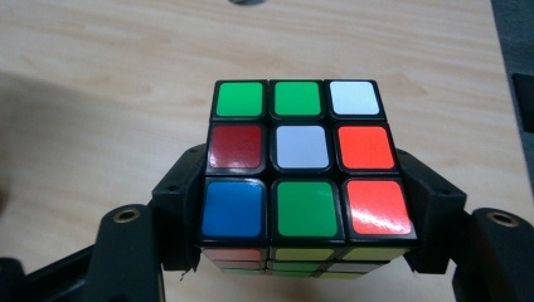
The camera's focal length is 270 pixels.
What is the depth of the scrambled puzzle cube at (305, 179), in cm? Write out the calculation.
True size ≈ 4.9 cm
Edge pixels: (205, 179), (401, 179)
Size in pixels = 401 - 205 = 196 px
Depth = focal length × true size / size in pixels = 270 × 4.9 / 196 = 6.8 cm
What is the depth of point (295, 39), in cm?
25.6
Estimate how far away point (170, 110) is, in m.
0.211
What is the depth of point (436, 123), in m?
0.197
